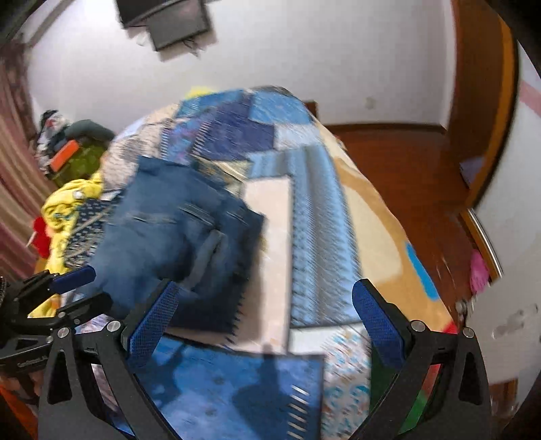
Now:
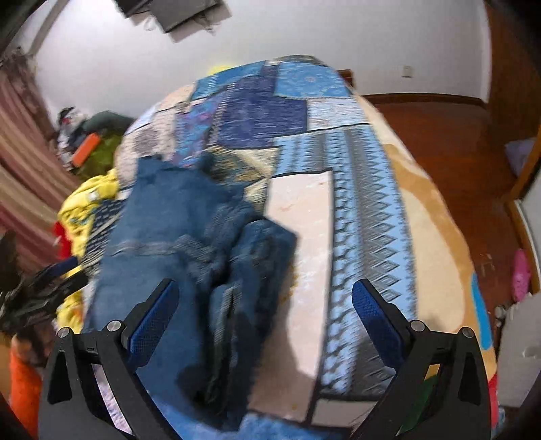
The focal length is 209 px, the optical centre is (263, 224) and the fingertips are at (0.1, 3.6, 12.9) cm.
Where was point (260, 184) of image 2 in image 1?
[235, 186]
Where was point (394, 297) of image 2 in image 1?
[341, 263]
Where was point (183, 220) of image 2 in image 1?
[183, 199]
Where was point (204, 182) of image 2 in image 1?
[198, 175]
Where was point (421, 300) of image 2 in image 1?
[364, 266]
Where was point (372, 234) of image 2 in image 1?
[322, 220]
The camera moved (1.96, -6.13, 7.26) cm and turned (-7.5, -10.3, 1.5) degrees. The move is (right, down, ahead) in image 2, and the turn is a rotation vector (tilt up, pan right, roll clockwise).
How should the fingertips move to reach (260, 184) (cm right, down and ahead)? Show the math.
Match in image 1: (235, 186)
Lens distortion: small
Corrected for the turn = (235, 186) rotated by (7.5, 10.3, -1.5) degrees = (271, 158)
Disparity in y = 158 − 184 = -26 px
Pixels from centre = 158 − 224 = -66 px
Depth = (focal length × move down − pixels from centre × move ahead) / disparity = (209 × (-6.13) − (-66) × 7.26) / (-26) = (-1281.17 − (-479.16)) / (-26) = -802.01 / (-26) = 30.8 cm
Right of the camera = (x − centre x) × depth / focal length = (260 − 263) × 30.8 / 209 = -0.4 cm
Down from the camera = (y − centre y) × depth / focal length = (184 − 224) × 30.8 / 209 = -5.9 cm
Offset = (right, down, depth) − fingertips = (-0.4, -5.9, 30.8) − (0.1, 3.6, 12.9) = (-0.5, -9.5, 17.9) cm
Between the fingers? no
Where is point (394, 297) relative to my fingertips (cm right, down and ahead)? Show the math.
Match in image 1: (341, 263)
Lens distortion: too large to triangulate
Depth ≈ 14.7 cm
Right of the camera ≈ 11.4 cm
Down from the camera ≈ 6.4 cm
Offset = (right, down, depth) − fingertips = (11.4, 6.4, 14.7) − (0.1, 3.6, 12.9) = (11.3, 2.8, 1.8) cm
Between the fingers? no
